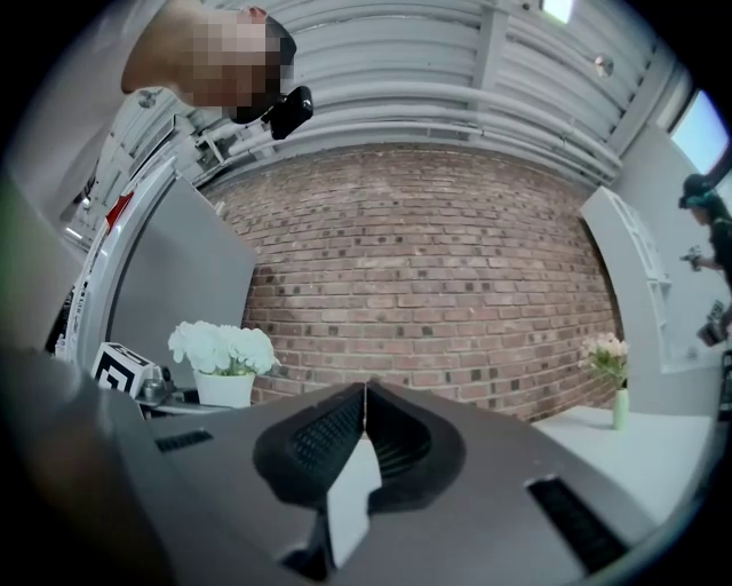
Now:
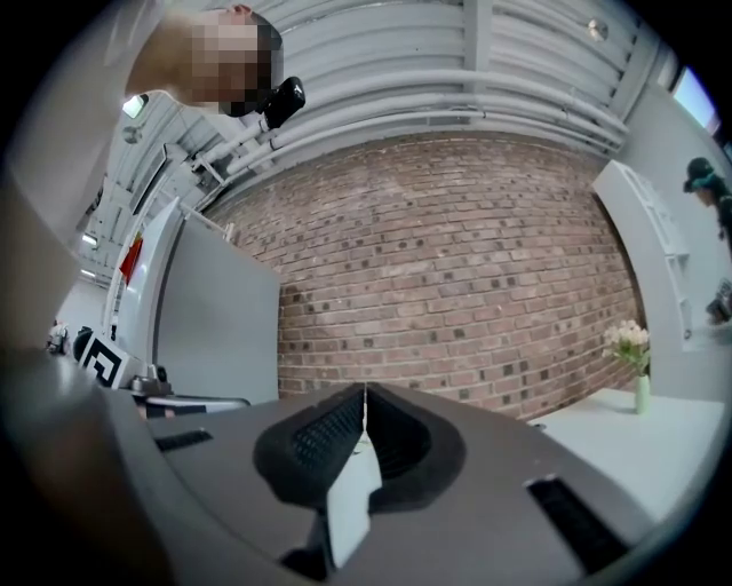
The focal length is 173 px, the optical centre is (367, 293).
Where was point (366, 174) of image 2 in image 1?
[359, 172]
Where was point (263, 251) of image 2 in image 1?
[247, 231]
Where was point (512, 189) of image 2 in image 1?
[499, 202]
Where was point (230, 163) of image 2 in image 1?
[233, 144]
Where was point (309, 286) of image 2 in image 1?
[284, 269]
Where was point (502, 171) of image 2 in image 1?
[491, 185]
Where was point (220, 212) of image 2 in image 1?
[214, 191]
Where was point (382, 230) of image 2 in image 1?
[364, 224]
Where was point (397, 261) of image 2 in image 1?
[374, 254]
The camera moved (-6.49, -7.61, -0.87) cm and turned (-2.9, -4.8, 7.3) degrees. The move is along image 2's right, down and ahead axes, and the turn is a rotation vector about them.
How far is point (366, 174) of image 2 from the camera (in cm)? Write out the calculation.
Same point in image 1: (359, 172)
Lens distortion: too large to triangulate
Depth ≈ 94.4 cm
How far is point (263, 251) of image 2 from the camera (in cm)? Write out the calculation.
Same point in image 1: (247, 231)
Lens distortion: too large to triangulate
Depth ≈ 96.6 cm
